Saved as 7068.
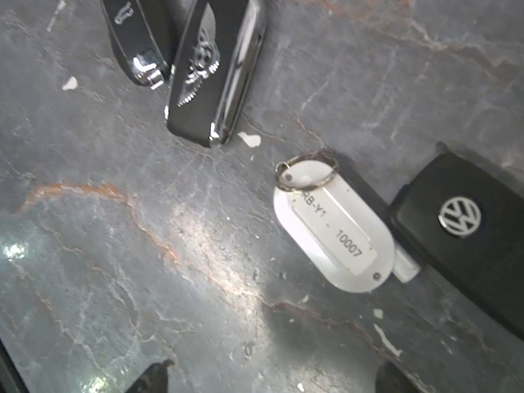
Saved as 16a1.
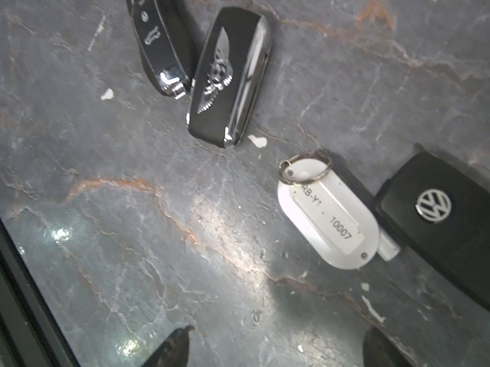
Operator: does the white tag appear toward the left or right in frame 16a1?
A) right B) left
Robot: A)
